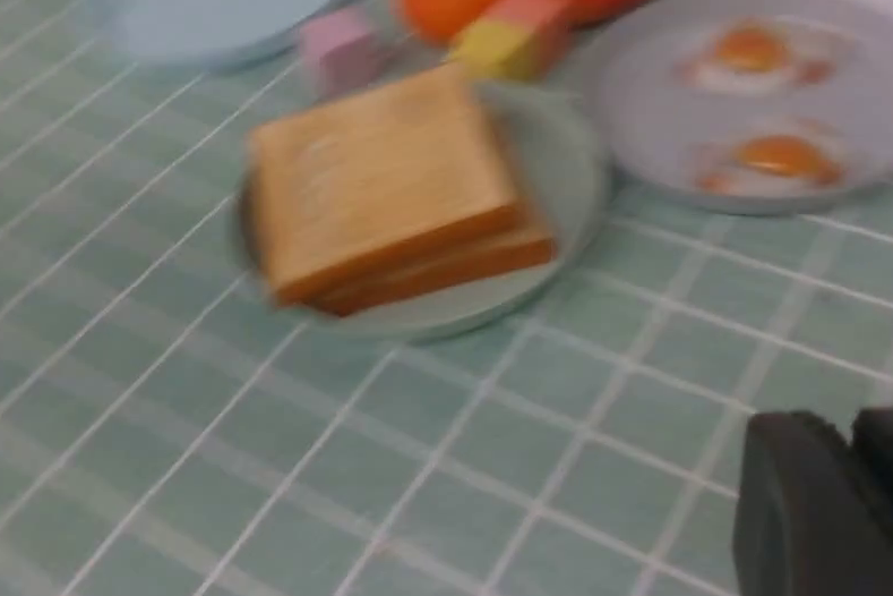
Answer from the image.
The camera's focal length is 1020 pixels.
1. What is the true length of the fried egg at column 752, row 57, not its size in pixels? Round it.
3 inches
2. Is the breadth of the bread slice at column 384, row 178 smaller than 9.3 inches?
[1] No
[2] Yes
2
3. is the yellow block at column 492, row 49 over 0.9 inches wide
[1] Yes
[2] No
1
